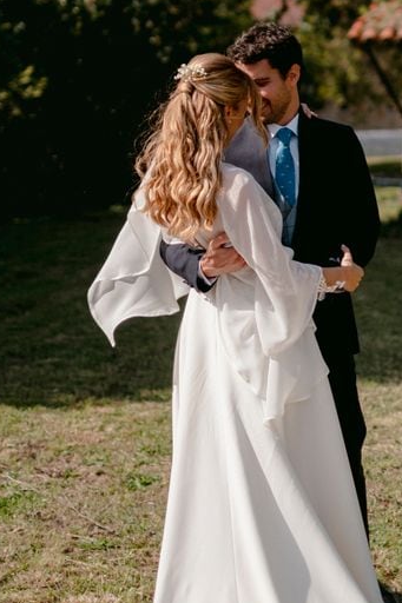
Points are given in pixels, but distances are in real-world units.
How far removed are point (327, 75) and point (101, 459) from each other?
1611 inches

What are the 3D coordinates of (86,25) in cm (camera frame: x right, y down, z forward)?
(-189, -457, 1933)

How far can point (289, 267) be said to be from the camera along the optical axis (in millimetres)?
3695

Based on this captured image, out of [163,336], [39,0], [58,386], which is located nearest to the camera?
[58,386]

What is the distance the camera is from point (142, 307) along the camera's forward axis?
4084 mm

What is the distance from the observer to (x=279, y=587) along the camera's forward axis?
3717 millimetres

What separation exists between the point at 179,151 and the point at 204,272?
1.33 feet

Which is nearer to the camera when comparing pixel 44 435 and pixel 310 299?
pixel 310 299

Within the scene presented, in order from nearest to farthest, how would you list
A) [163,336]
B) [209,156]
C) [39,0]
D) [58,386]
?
1. [209,156]
2. [58,386]
3. [163,336]
4. [39,0]

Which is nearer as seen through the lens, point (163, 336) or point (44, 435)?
point (44, 435)

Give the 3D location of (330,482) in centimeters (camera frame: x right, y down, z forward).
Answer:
(43, 60, 389)

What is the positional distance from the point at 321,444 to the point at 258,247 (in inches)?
28.3

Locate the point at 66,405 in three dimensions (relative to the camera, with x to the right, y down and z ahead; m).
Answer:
(-0.87, 0.67, 7.72)

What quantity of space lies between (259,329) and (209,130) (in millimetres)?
649

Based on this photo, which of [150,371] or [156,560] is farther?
[150,371]

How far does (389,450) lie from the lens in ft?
21.5

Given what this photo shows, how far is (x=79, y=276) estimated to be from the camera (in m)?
12.6

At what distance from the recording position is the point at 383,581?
15.8ft

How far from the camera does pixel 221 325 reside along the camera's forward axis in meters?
3.81

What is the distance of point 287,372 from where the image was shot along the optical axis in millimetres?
3718

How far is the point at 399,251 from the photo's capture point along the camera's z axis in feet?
46.4

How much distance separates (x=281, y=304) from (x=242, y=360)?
0.23 m

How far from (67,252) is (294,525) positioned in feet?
35.7
